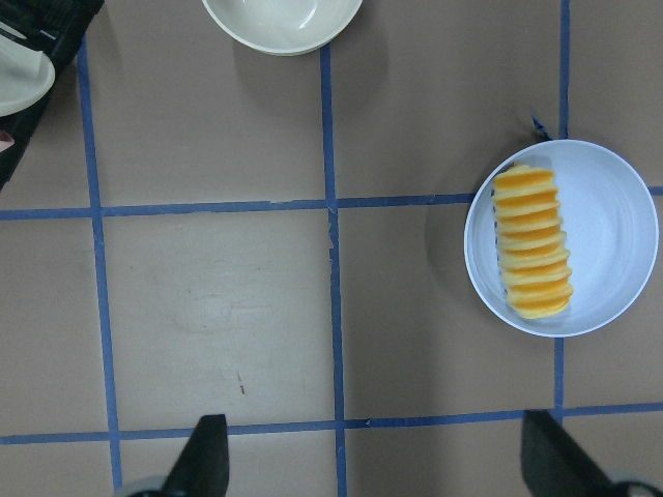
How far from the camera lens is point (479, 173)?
501mm

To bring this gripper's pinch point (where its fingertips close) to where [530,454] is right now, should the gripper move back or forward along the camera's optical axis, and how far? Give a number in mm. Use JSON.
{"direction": "back", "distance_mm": 22}

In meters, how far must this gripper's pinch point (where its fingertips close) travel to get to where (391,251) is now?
0.352

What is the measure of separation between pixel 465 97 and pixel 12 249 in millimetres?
487

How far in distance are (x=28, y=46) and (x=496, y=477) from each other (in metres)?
0.642

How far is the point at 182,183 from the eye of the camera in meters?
0.489

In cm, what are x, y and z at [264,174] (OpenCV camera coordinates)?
(-7.1, -7.8, 49.1)

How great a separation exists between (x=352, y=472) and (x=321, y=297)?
19.8cm

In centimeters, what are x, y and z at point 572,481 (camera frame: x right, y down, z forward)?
(5.7, 5.5, 11.4)

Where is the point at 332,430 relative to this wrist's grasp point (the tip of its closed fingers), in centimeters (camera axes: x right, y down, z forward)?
(-1.5, 13.8, 36.2)

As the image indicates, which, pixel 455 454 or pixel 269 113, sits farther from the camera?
pixel 455 454

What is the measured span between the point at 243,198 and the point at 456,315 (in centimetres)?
25.6

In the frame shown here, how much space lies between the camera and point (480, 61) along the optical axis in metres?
0.488

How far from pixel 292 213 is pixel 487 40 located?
0.264 m

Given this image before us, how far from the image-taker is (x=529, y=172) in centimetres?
46.4

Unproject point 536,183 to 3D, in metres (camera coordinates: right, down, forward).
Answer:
(0.194, -0.064, 0.461)

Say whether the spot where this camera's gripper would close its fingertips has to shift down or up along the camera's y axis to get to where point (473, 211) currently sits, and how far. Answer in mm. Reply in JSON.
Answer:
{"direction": "up", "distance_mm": 96}

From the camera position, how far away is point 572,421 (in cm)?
53.2

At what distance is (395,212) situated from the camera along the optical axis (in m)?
0.501

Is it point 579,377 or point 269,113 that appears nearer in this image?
point 269,113

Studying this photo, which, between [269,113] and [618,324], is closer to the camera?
[269,113]

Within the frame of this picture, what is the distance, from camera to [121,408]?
1.675ft

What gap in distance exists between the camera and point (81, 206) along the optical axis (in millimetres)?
488

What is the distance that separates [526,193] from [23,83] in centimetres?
46.5

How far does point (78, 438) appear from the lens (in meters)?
0.512
